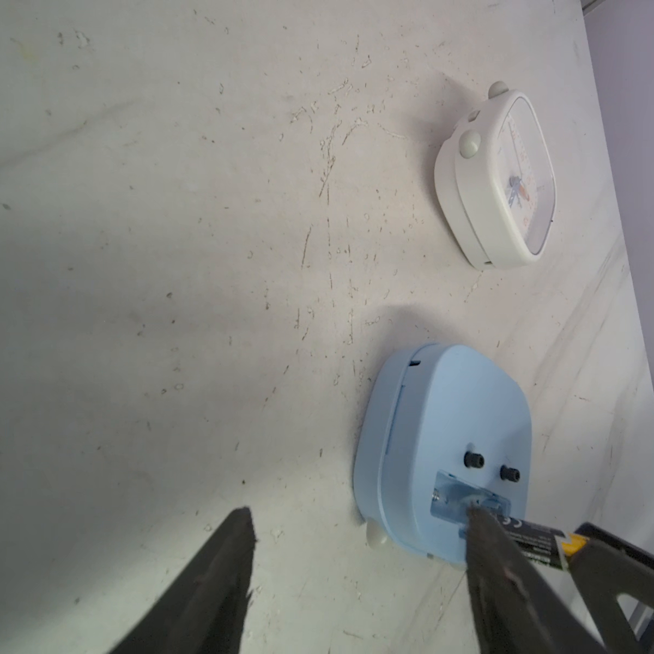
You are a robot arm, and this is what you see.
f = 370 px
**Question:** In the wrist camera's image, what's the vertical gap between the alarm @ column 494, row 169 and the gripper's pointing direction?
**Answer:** 6.7 cm up

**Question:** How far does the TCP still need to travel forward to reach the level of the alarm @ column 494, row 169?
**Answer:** 15.2 cm

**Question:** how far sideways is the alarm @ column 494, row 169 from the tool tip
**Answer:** 7.1 cm to the right

